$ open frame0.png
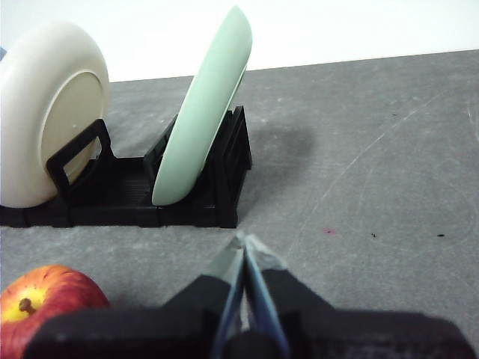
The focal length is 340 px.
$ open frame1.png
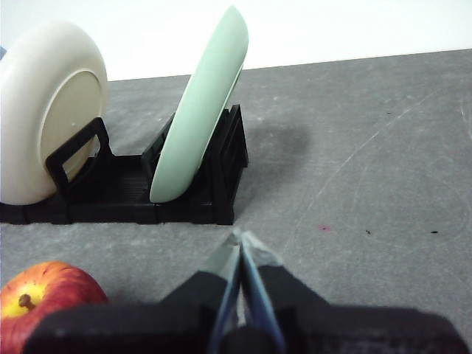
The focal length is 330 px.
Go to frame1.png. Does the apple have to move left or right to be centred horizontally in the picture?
Right.

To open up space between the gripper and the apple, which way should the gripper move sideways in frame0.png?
Right.

